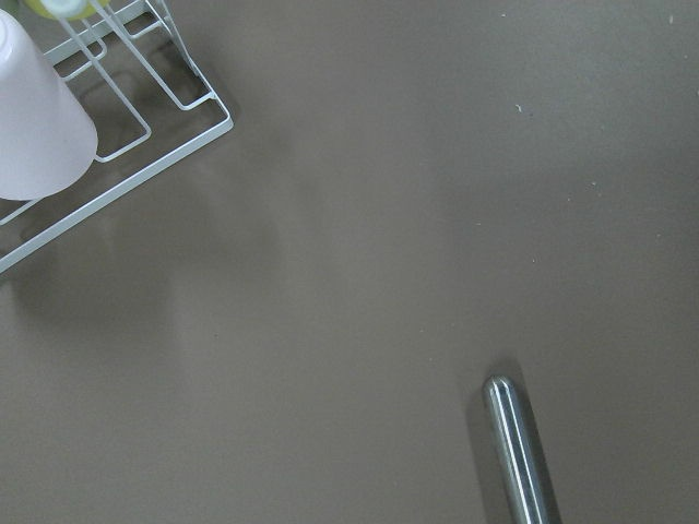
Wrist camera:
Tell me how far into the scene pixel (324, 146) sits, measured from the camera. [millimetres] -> 397 mm
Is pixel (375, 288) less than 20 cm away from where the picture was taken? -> nope
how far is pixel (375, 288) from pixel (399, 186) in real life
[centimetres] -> 8.3 cm
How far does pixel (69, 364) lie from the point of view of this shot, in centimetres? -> 35.5 cm
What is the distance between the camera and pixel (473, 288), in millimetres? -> 377 mm
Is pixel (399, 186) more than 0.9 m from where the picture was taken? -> nope
